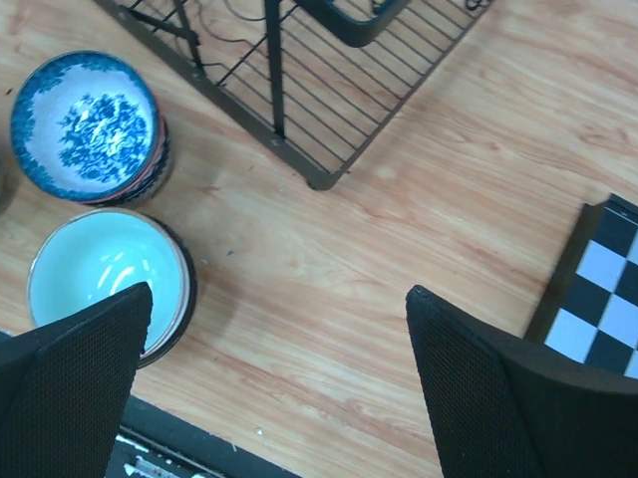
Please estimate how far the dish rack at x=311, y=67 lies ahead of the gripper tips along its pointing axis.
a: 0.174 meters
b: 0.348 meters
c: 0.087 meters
b: 0.348 meters
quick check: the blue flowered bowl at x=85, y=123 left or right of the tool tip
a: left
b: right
a: left
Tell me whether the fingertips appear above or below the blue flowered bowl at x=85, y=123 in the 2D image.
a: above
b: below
b: below
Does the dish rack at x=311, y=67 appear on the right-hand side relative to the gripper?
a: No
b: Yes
b: Yes
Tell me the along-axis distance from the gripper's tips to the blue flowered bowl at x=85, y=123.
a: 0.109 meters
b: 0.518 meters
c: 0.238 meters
c: 0.238 meters
